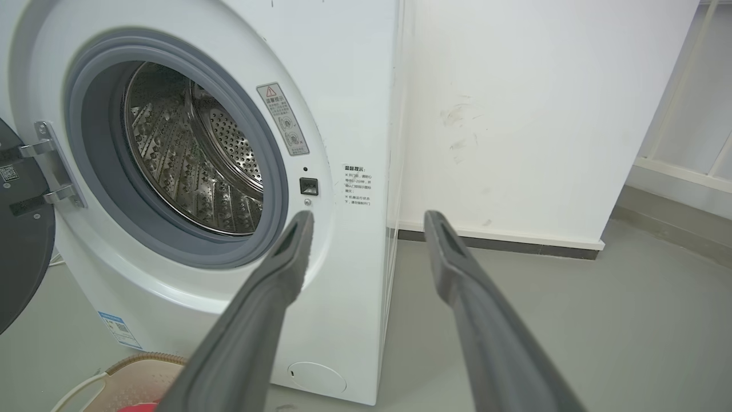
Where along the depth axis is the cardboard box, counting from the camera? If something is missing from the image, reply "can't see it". can't see it
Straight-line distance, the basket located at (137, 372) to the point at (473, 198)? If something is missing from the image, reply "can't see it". Approximately 94.3 centimetres
